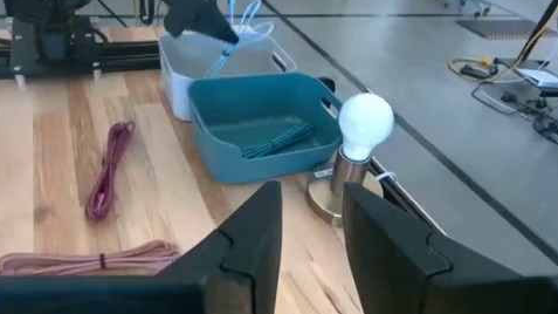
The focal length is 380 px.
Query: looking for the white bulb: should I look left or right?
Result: Right
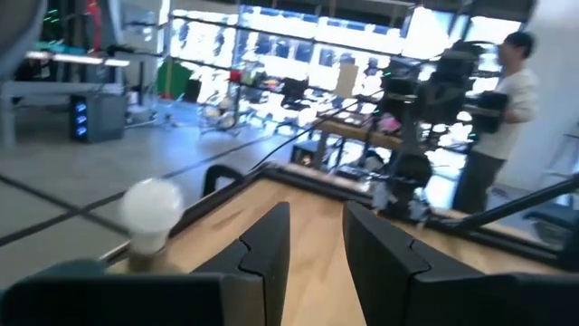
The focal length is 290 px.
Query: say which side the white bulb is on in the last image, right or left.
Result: Left
